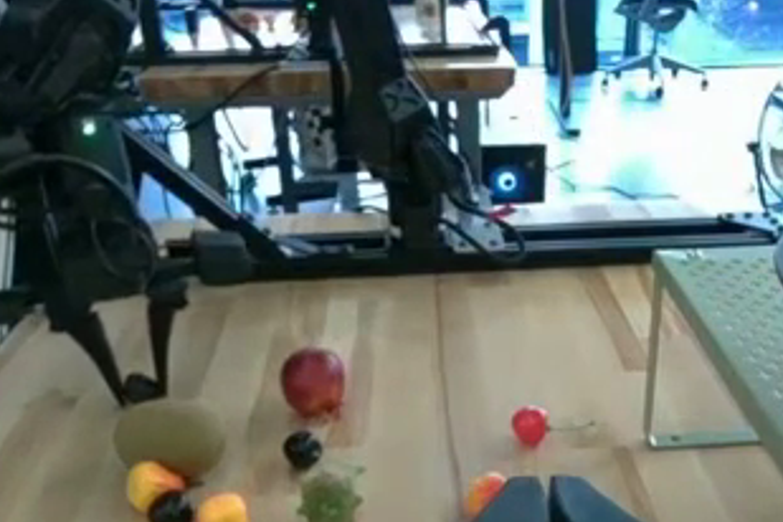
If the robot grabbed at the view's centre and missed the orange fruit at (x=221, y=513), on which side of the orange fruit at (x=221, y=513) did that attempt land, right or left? Right
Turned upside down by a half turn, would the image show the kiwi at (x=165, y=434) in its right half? Yes
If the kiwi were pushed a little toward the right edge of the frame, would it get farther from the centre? No
